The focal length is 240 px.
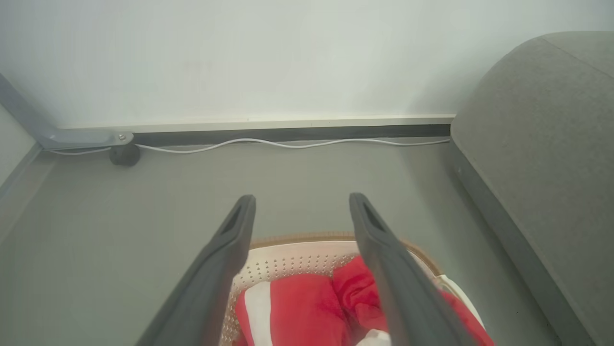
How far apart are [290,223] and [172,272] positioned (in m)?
0.236

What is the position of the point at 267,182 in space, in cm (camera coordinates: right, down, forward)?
(-9.7, -0.2, 55.2)

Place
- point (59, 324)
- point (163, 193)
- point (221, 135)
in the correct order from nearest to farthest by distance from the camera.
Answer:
point (59, 324) → point (163, 193) → point (221, 135)

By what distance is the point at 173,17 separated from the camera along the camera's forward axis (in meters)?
0.397

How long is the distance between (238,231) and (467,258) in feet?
1.721

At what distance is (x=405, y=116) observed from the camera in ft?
2.089

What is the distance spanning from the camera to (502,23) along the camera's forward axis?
1.510ft

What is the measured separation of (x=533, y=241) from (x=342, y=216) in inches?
12.53

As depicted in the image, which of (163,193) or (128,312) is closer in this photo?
(128,312)

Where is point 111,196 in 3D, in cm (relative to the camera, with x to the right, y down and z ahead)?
(-44.6, 2.9, 51.0)

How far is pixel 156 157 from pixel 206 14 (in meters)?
0.365

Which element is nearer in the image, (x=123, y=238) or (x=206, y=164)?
(x=123, y=238)

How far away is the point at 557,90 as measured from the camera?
30.8cm

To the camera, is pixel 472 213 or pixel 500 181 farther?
pixel 472 213

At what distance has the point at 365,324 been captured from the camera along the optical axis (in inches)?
11.51

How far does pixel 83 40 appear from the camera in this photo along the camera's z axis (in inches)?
15.83

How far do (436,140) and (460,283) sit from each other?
413 mm

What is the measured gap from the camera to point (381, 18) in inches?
17.20

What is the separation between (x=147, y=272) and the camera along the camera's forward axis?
415mm

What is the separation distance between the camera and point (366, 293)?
314mm

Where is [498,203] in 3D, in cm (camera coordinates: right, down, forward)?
(33.9, 3.5, 40.4)

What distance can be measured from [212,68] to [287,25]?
0.177 meters

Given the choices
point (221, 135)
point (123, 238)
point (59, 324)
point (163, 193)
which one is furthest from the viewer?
point (221, 135)
